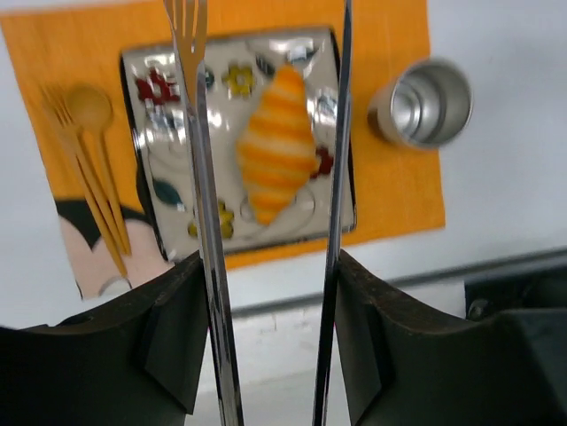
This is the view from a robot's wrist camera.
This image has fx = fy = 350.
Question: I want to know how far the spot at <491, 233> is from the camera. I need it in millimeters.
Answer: I'd say 429 mm.

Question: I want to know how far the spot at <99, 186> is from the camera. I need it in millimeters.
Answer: I'd say 353 mm.

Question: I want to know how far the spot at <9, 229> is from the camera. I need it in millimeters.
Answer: I'd say 353 mm.

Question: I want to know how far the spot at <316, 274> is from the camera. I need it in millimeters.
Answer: I'd say 407 mm.

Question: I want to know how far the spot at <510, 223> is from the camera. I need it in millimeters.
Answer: I'd say 430 mm.

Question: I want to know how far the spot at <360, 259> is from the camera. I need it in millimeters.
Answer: I'd say 411 mm.

